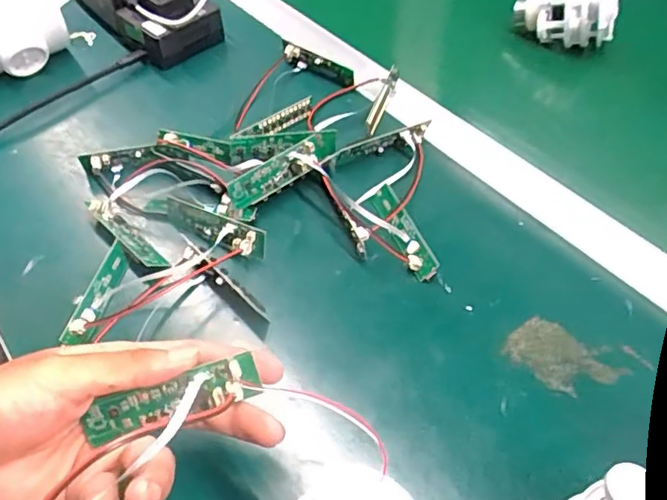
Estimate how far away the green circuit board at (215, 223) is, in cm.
39.9
